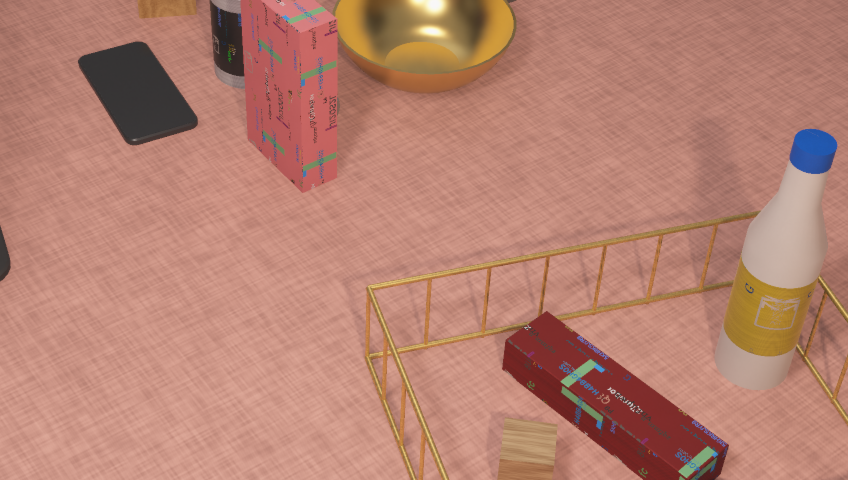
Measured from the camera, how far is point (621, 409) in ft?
3.537

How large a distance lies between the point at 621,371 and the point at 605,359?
16mm

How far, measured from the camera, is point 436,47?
57.73 inches

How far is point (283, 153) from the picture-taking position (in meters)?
1.297

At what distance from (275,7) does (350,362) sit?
0.305 meters

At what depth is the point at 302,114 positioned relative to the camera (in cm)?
123.7

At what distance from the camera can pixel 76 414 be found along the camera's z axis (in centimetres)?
110.0

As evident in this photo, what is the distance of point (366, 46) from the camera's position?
4.749 ft

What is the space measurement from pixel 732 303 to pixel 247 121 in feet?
1.594

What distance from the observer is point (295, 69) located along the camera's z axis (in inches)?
47.66

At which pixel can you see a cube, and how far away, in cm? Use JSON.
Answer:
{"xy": [527, 450], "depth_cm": 104.2}

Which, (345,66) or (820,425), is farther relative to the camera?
(345,66)

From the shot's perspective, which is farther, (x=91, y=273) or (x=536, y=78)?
(x=536, y=78)

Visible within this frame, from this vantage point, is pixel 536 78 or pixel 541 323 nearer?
pixel 541 323

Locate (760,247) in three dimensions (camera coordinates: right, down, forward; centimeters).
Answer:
(24.9, 0.6, 106.0)

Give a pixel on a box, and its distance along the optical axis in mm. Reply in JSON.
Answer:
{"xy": [292, 87], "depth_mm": 1229}

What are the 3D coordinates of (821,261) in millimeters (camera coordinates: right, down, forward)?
(295, 16, 1064)

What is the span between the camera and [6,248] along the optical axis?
1.218 meters

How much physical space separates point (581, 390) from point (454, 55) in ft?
1.587
